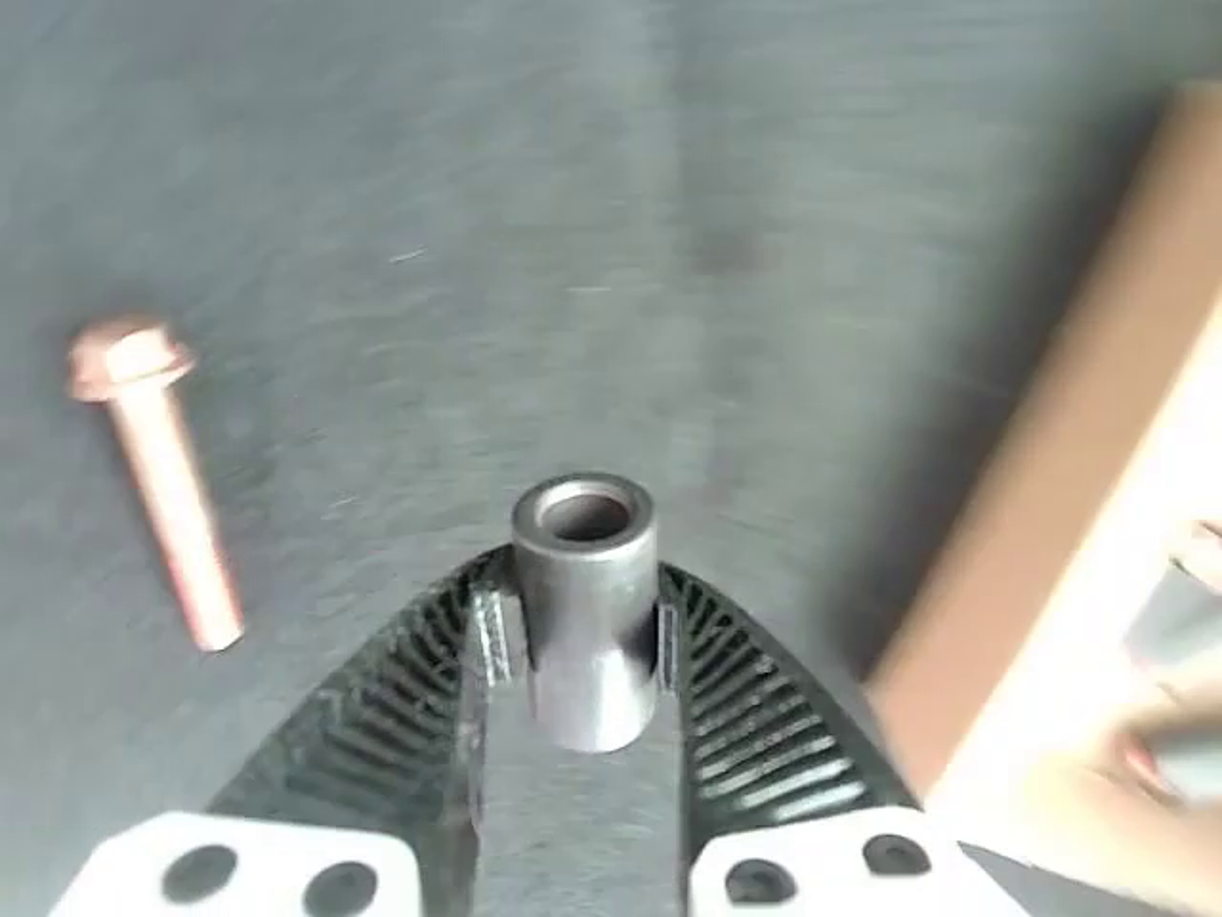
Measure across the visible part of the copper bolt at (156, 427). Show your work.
Physical span ≈ 6.7 cm
Edge pixels: (105, 323), (240, 598)
Span in the image = sqrt((240 - 105)^2 + (598 - 323)^2) = 306 px
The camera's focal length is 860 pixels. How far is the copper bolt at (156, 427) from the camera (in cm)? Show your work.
Depth = focal length * physical span / span in the image = 860 * 6.7 / 306 = 18.8 cm
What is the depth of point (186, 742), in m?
0.216
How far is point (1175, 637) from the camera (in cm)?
22.0
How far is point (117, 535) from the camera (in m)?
0.192
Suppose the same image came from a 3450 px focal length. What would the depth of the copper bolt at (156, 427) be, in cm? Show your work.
Depth = focal length * physical span / span in the image = 3450 * 6.7 / 306 = 75.5 cm
